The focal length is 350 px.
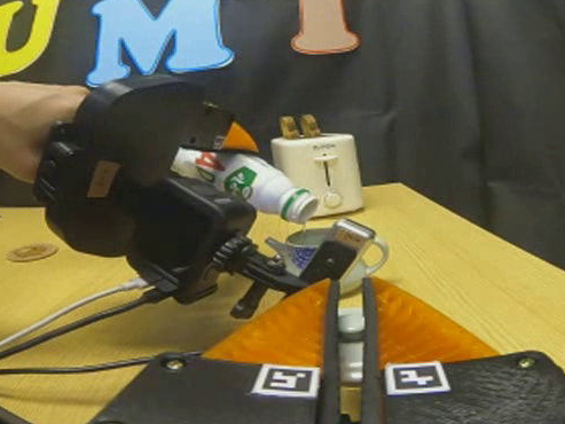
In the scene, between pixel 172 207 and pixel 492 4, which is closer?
pixel 172 207

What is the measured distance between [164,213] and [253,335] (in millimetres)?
104

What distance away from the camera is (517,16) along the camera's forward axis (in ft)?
1.621

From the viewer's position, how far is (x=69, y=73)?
718 millimetres

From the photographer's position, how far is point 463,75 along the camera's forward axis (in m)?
0.650

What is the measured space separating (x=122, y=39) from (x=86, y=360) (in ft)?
2.621

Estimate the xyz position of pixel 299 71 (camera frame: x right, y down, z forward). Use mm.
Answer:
(33, -351, 715)

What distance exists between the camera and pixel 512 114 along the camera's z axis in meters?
0.595

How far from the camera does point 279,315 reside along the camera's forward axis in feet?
0.385

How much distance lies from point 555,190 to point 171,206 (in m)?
0.723

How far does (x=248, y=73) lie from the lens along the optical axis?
0.713 metres

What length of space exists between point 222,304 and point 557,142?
0.687 metres

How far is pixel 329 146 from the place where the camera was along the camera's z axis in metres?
0.517

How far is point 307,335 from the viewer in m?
0.103

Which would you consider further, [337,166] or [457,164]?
[457,164]

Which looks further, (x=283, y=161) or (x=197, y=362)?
(x=283, y=161)

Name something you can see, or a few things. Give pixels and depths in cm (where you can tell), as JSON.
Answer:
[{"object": "water bottle", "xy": [246, 182]}, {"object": "teapot lid", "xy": [351, 324]}, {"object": "toaster", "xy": [320, 170], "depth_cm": 52.2}, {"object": "small round coaster", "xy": [31, 252]}]

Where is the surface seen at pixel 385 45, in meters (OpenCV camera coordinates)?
(0.234, -0.438, 0.696)
